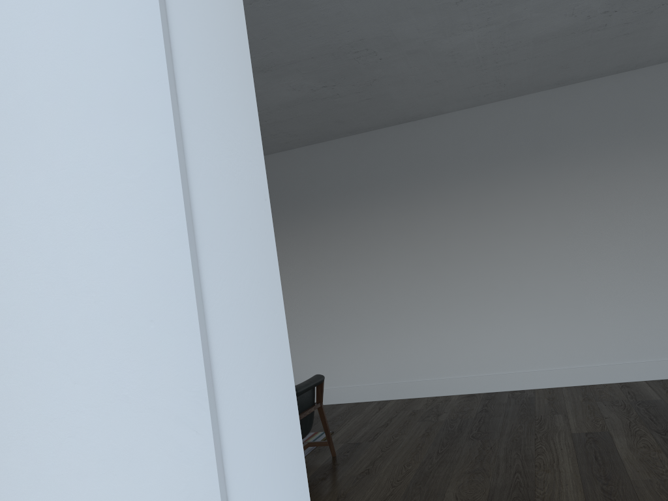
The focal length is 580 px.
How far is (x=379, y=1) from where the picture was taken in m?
3.84

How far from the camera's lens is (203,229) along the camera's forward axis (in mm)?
1072

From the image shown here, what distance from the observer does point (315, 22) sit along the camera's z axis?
4.01m

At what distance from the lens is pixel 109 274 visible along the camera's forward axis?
152 centimetres

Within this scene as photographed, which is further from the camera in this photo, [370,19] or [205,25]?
[370,19]

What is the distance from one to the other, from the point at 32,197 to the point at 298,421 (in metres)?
0.97

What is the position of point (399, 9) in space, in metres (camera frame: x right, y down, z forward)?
(0.45, -1.66, 3.99)

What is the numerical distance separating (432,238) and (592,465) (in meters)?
3.38

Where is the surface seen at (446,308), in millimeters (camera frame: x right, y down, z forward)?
(1298, 666, 6674)

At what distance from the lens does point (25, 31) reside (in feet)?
5.36

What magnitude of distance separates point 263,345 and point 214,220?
0.96ft

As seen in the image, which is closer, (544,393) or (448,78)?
(448,78)

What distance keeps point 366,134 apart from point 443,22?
2.78m

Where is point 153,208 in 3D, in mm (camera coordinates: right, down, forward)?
(-461, -108, 1480)

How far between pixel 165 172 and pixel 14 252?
1.77ft

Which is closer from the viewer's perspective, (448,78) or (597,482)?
(597,482)

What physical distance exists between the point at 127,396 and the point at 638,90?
20.5 feet

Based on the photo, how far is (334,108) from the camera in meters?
5.96

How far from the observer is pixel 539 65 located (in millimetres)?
5535

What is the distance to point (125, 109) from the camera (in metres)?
1.51

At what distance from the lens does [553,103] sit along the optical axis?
6.34 meters

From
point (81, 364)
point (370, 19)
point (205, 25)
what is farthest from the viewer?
point (370, 19)

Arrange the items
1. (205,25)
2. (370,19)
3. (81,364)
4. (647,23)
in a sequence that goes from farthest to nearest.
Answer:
(647,23) > (370,19) > (81,364) > (205,25)
